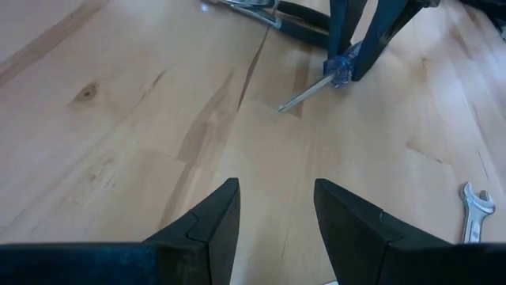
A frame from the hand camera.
Question: Depth to the wrench @ (480, 206), please. Measure in cm. Leave out the unit.
Answer: 18.0

Question: side-to-side offset of the wrench @ (480, 206) from fingertips
Measure in cm. Leave out the unit. Positive means right.
Answer: 15.0

Question: In the image, to point at the wrench @ (480, 206), up or down for the end effector?
Answer: down

